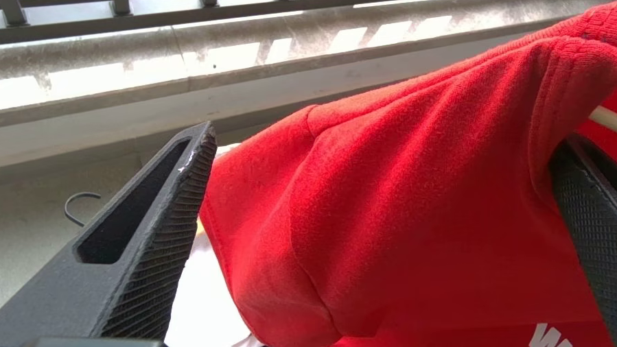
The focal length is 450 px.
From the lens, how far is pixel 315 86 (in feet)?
3.038

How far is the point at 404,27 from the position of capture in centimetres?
89.3

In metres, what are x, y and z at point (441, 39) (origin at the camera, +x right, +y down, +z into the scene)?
(0.289, -0.291, 0.936)

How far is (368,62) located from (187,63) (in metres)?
0.371

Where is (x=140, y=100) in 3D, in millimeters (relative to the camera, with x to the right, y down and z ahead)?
(-260, -115, 715)

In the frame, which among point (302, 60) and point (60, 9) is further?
point (302, 60)

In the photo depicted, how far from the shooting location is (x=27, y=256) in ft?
2.657

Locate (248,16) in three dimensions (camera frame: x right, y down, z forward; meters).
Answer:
(-0.098, -0.263, 0.742)

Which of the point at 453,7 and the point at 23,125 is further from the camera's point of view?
the point at 453,7

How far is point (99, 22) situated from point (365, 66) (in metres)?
0.503

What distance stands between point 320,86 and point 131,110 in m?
0.380

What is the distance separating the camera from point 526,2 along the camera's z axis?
1.046m

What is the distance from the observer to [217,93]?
797 mm

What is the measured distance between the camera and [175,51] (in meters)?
0.711

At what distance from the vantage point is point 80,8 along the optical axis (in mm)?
622

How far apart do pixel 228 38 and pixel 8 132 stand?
34.8cm

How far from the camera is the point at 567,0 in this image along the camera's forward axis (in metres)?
1.103

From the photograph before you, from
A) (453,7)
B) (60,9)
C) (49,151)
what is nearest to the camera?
(60,9)

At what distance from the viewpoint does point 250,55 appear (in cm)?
75.6

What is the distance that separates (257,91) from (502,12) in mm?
618

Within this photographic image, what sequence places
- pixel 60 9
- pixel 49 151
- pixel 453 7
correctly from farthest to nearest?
pixel 453 7
pixel 49 151
pixel 60 9

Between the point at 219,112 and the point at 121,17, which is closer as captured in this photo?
the point at 121,17

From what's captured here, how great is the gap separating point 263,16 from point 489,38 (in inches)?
21.96
